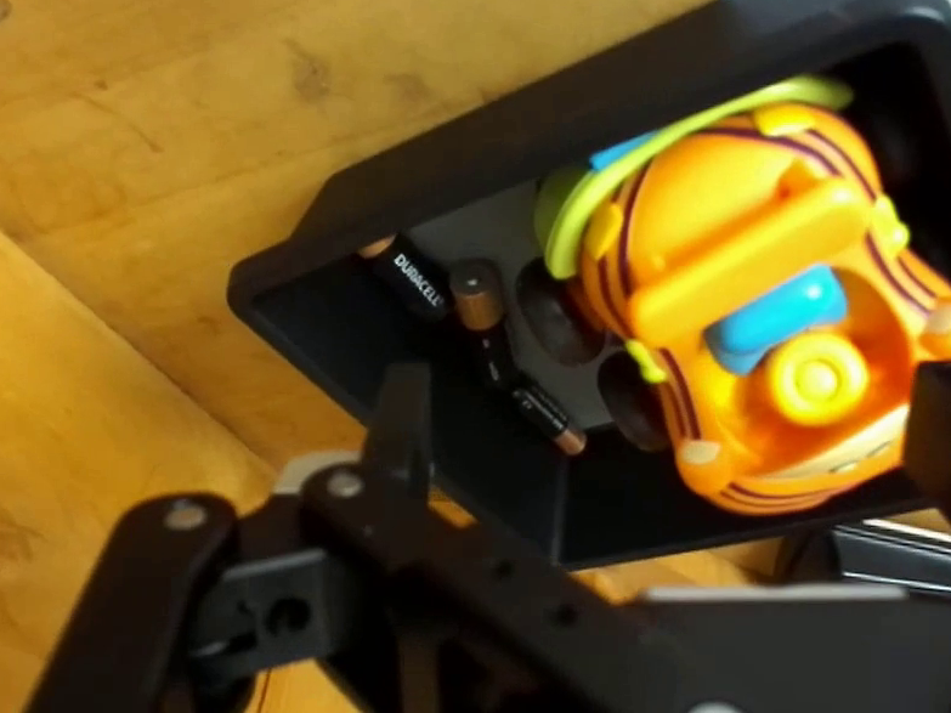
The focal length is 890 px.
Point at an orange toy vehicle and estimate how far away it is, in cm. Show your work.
Pixel: (725, 241)
Endpoints: (641, 371), (898, 220)
Size in pixels = sqrt((898 - 641)^2 + (371 - 220)^2) = 298 px
Actual size: about 6.1 cm
Depth = focal length * actual size / size in pixels = 890 * 6.1 / 298 = 18.2 cm
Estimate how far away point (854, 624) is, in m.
0.091
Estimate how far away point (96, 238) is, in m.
0.280
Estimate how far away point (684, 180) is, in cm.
17.4
